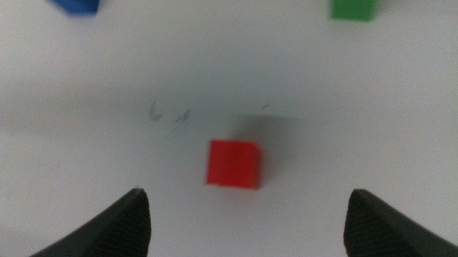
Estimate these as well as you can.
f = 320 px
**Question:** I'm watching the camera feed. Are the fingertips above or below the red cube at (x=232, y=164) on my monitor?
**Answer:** below

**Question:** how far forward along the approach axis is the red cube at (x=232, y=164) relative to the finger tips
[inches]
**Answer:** ~7.9in

